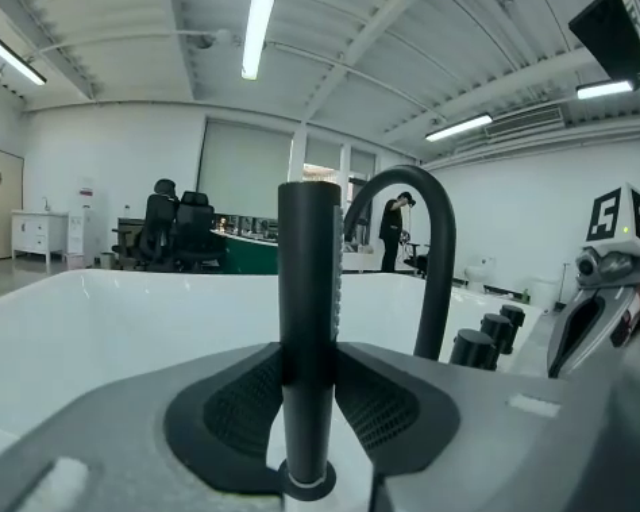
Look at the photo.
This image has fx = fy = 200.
Measure the straight-line distance from pixel 276,297 to pixel 474,108. (Unit: cm) Reply in plain English. Somewhere around 365 cm.
Measure the straight-line distance from pixel 470,170 to pixel 269,214. (Unit: cm) Reply in plain English. Somewhere around 399 cm.
Measure the straight-line distance from pixel 338,110 to pixel 245,260. (Unit: cm) Reply in plain English. Somewhere around 284 cm.
Need depth of pixel 245,260 from the camera. (Unit: cm) Reply in plain English. About 246 cm.
At what distance from the camera does pixel 276,297 appear, in cm? Reply in plain English. That's 71 cm.
Order pixel 474,108 and pixel 470,170 by distance to the camera: which is closest? Reply in plain English. Pixel 474,108, by the look of it.
i need the depth for pixel 338,110
(Unit: cm) Reply in plain English. I'd say 294 cm.
